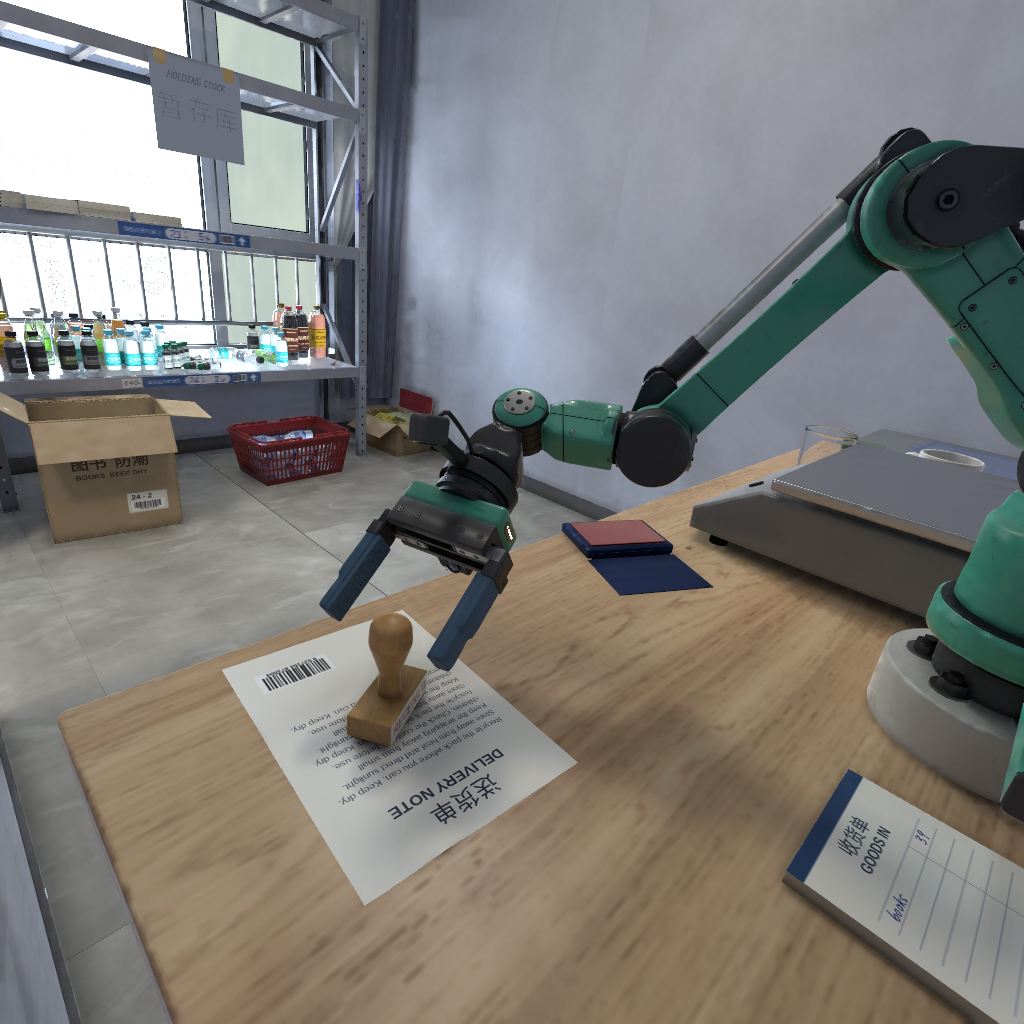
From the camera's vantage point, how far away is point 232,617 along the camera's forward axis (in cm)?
175.5

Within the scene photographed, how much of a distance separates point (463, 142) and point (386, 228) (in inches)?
26.60

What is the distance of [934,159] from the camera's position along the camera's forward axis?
306mm

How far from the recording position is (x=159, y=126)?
2174 millimetres

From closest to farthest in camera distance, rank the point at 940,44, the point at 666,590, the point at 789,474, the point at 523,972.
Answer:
the point at 523,972
the point at 666,590
the point at 789,474
the point at 940,44

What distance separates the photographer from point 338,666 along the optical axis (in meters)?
0.43

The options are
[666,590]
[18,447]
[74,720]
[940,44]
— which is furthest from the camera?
[18,447]

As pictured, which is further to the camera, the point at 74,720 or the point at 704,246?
the point at 704,246

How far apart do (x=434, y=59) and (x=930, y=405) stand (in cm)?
277.4

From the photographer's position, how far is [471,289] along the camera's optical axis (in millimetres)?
3037

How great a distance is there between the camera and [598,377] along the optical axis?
8.504 ft

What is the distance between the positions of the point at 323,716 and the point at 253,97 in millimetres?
3104

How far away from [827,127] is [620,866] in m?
2.23

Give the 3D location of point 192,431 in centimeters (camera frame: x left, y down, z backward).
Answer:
(167.0, -42.1, -304.4)

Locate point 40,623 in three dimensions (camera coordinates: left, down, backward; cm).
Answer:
(132.7, 31.4, -163.9)

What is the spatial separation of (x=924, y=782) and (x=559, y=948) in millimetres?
276

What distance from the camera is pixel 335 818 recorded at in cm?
31.4

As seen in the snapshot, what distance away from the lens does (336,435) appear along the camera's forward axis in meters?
2.88

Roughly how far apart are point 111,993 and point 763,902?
1.05 m

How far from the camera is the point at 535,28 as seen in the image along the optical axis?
245.4 centimetres

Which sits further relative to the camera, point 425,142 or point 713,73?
point 425,142

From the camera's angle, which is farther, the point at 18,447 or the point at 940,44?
the point at 18,447

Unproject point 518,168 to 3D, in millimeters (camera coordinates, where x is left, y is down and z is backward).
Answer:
(-30, -1573, -2665)
